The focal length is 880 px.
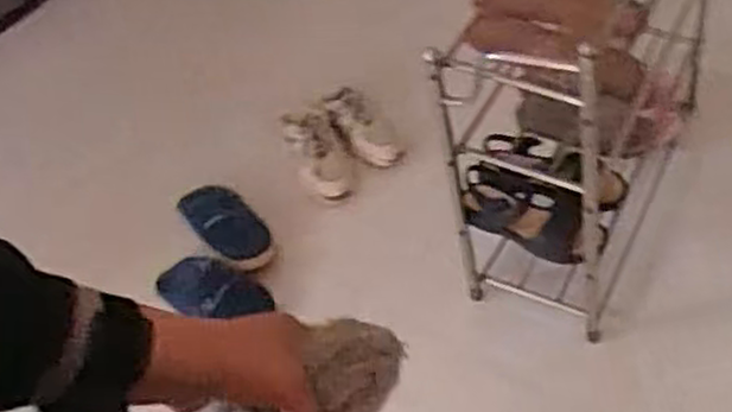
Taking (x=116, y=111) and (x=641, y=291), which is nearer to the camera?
(x=641, y=291)

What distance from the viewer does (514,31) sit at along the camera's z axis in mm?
1074

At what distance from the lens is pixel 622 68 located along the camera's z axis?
3.300ft

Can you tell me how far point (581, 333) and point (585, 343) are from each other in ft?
0.057

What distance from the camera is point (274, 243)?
1.520 meters

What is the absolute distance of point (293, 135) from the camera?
1.615 m

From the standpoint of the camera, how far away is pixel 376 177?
5.065 feet

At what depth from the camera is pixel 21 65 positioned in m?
1.796

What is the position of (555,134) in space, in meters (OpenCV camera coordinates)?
(0.270, -0.101, 1.225)

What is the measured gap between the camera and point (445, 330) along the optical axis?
1.408 metres

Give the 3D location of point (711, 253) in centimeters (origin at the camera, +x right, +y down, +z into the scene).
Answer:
(56.0, 8.1, 137.2)

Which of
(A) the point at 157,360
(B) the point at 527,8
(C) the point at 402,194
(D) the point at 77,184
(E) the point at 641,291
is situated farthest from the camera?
(D) the point at 77,184

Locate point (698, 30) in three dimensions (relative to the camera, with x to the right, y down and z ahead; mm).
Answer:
(535, -282, 1339)

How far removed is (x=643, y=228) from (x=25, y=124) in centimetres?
118.6

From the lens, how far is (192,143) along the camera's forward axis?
1.763 m

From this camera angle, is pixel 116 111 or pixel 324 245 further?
pixel 116 111

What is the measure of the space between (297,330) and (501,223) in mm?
698

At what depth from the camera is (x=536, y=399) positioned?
51.76 inches

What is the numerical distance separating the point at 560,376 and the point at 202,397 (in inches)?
34.45

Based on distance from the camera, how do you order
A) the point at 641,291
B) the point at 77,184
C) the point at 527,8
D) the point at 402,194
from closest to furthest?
the point at 527,8 < the point at 641,291 < the point at 402,194 < the point at 77,184

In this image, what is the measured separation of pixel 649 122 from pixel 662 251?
21.5 centimetres

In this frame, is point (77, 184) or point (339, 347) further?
point (77, 184)

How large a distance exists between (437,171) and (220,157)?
45.6cm
